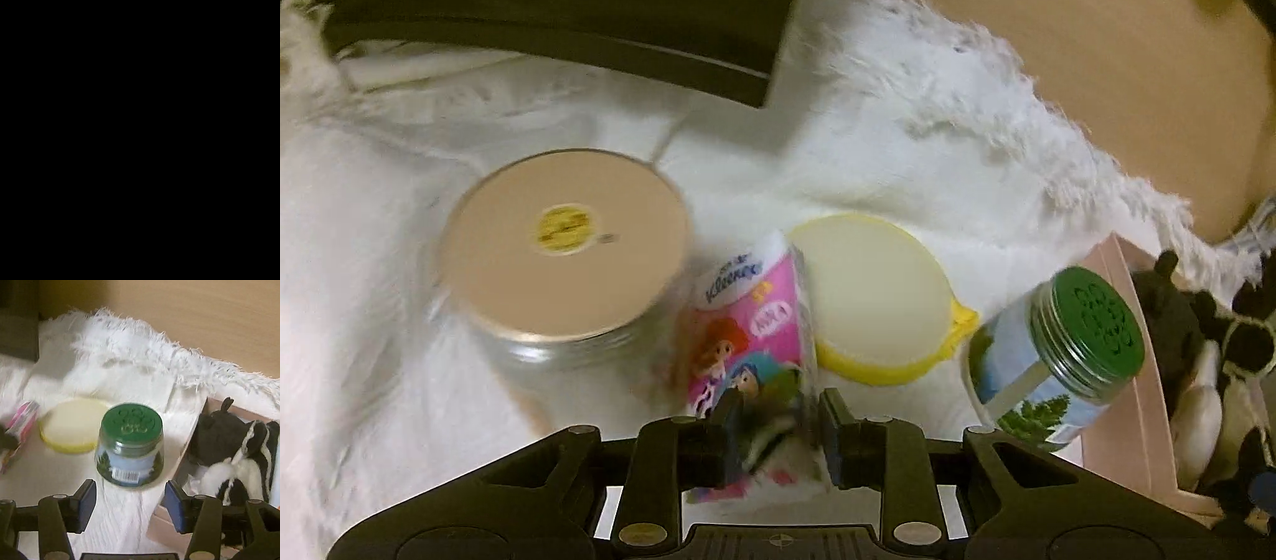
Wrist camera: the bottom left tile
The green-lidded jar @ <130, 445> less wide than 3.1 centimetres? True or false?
false

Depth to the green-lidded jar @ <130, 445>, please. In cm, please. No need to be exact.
About 24 centimetres.

